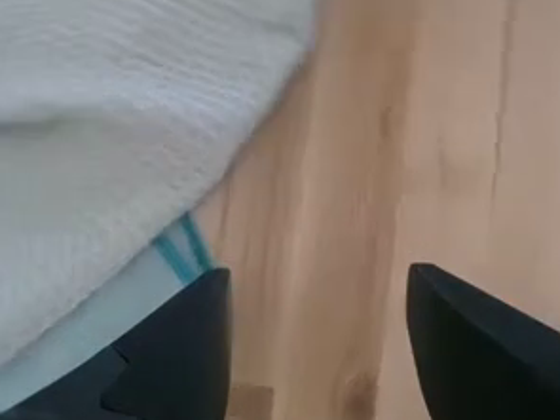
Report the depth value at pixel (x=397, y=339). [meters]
0.267 m
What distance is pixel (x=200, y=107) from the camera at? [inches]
10.5 in
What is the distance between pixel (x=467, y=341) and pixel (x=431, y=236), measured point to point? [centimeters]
19.8 cm
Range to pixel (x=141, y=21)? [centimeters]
26.9 cm
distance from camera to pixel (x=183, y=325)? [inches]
3.2 in
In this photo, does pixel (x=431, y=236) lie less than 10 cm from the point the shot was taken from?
no
